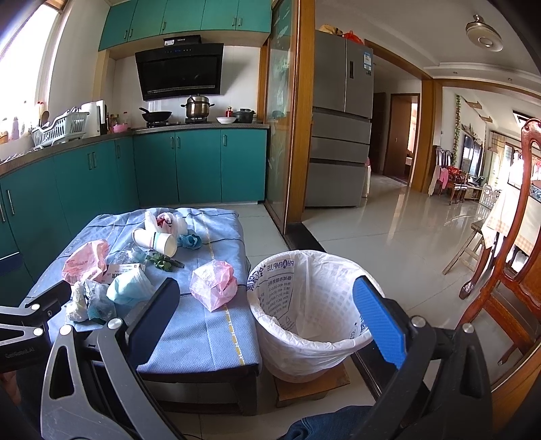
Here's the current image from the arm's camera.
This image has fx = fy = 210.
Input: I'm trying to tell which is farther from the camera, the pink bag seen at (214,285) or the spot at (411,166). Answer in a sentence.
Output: From the camera's viewpoint, the farther of the pink bag seen at (214,285) and the spot at (411,166) is the spot at (411,166).
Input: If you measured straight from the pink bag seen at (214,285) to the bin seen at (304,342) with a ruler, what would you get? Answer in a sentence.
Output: The 3D distance between the pink bag seen at (214,285) and the bin seen at (304,342) comes to 0.16 meters.
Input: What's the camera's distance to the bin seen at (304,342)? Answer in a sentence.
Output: The range from the camera to the bin seen at (304,342) is 0.26 meters.
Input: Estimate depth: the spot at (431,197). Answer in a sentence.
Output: The camera is separated from the spot at (431,197) by 2.98 meters.
